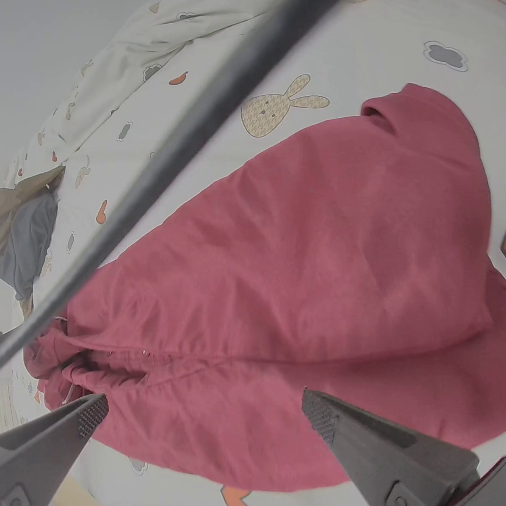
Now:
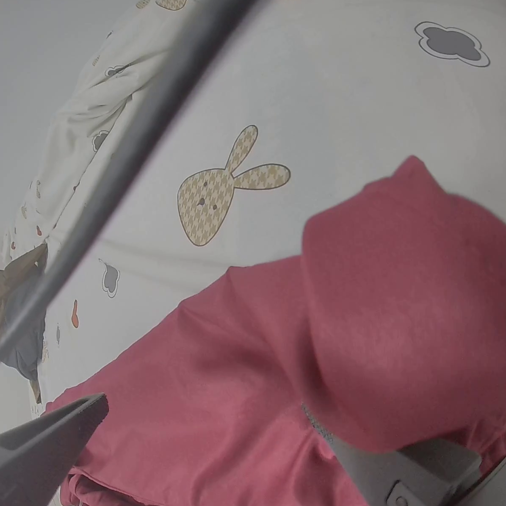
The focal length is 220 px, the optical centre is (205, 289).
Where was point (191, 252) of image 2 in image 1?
[250, 141]
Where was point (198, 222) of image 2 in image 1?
[258, 124]
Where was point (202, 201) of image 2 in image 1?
[263, 112]
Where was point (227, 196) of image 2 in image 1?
[284, 110]
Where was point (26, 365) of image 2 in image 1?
[23, 280]
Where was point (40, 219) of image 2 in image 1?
[59, 145]
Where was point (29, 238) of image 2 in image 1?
[41, 164]
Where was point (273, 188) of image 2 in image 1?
[318, 108]
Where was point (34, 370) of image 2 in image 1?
[29, 287]
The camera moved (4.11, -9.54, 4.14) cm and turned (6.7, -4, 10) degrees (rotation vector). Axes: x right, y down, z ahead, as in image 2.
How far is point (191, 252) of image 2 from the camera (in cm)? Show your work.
Match in image 1: (250, 141)
Lens distortion: too large to triangulate
Depth ≈ 14.7 cm
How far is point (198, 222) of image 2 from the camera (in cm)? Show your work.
Match in image 1: (258, 124)
Lens distortion: too large to triangulate
Depth ≈ 14.5 cm
